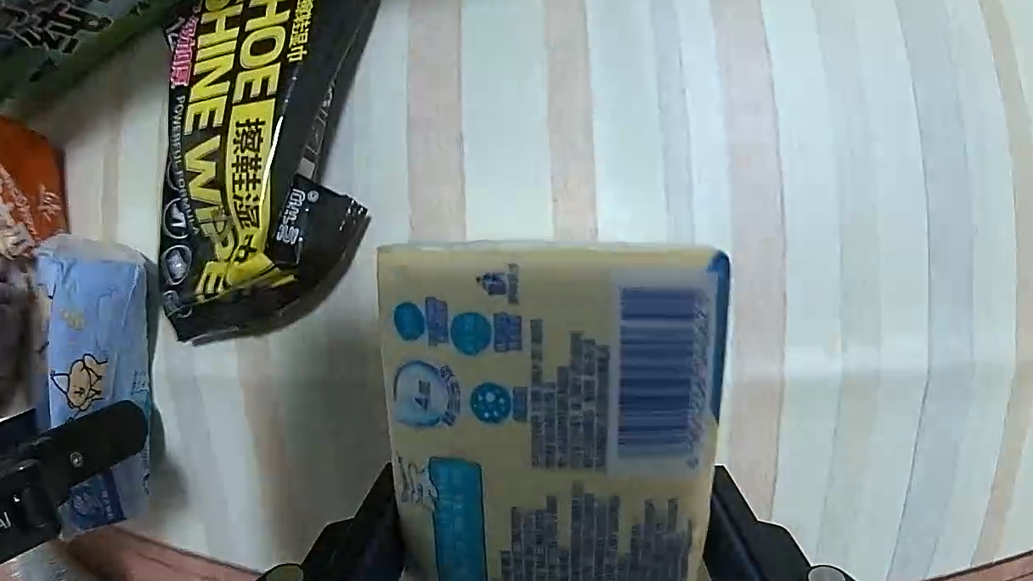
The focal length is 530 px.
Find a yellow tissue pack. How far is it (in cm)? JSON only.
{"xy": [557, 442], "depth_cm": 8.3}
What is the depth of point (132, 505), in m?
0.118
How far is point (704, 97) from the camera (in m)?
0.103
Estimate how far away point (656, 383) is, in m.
0.080
